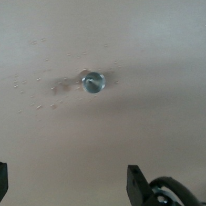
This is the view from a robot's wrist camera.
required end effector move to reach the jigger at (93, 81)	right 3.8 centimeters, up 7.3 centimeters and forward 29.4 centimeters
